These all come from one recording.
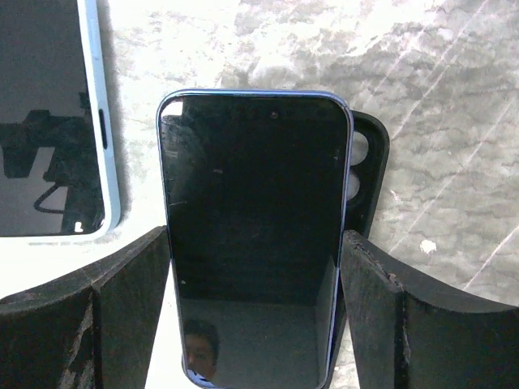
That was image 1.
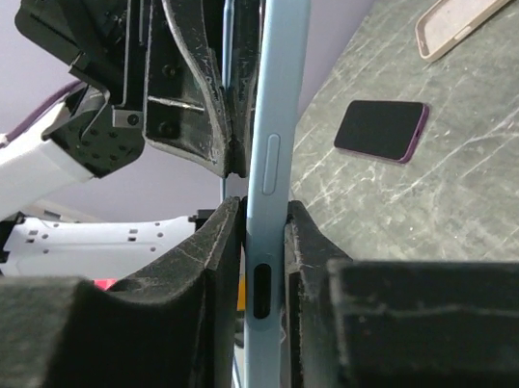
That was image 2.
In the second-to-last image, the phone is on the left.
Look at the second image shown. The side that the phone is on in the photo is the right.
